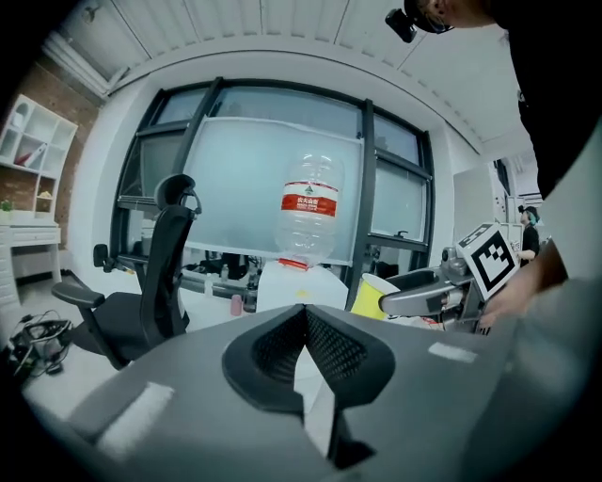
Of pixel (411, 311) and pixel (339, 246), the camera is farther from pixel (339, 246).
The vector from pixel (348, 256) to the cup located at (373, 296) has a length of 42.3 in.
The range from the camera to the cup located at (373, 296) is 7.2 in.
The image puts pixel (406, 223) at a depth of 49.5 in.
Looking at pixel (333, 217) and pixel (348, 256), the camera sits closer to pixel (333, 217).
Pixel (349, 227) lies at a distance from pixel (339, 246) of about 7.4 in.
